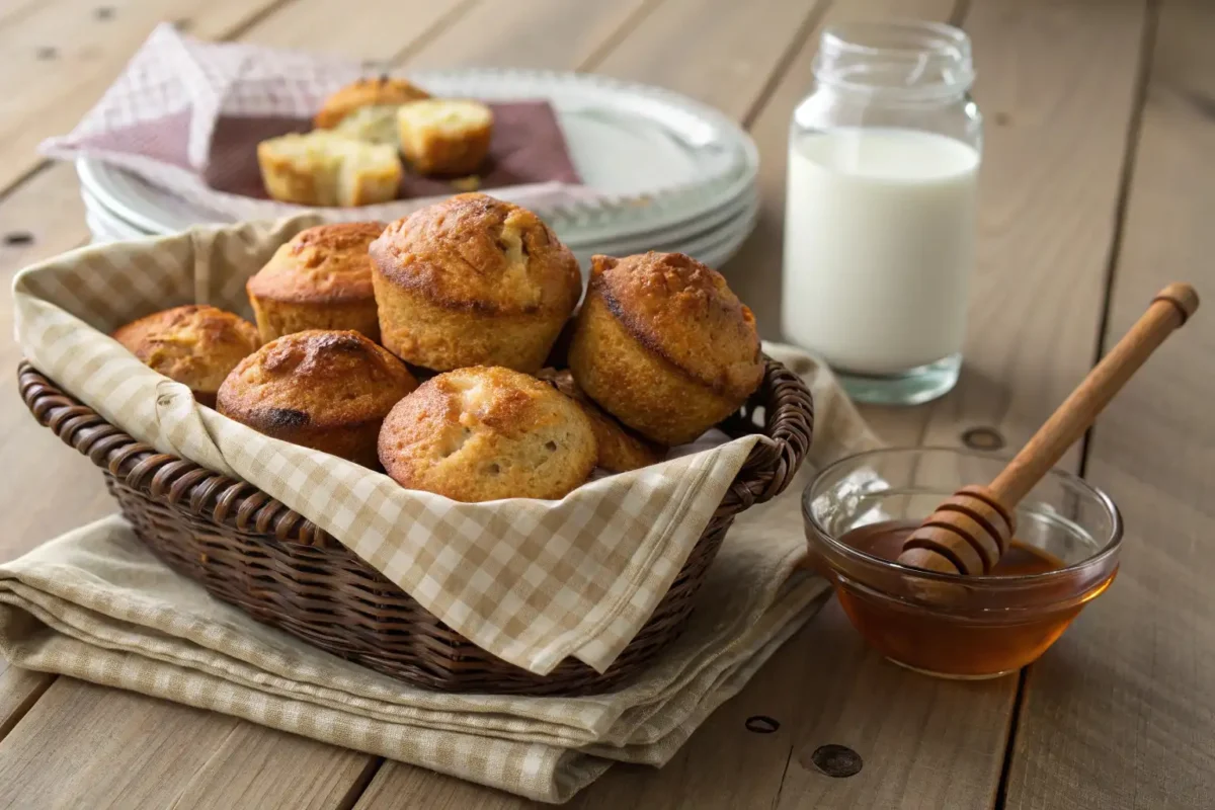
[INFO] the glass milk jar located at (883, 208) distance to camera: 33 in
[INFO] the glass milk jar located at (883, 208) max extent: 6 in
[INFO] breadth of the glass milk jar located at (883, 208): 3 in
